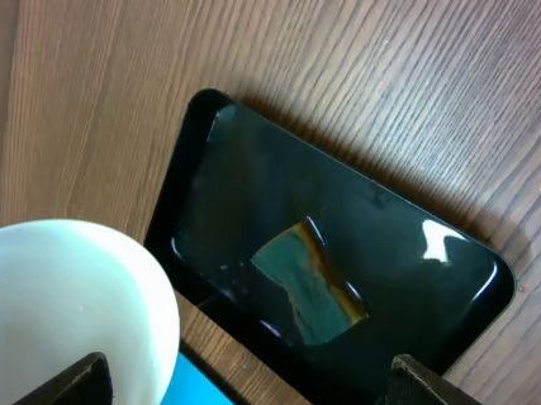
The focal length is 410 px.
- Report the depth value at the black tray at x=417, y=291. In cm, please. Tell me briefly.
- Relative to the camera, the black tray at x=417, y=291 sits at a depth of 31cm.
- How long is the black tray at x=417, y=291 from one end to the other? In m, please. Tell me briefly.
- End to end, the black tray at x=417, y=291 spans about 0.27m.
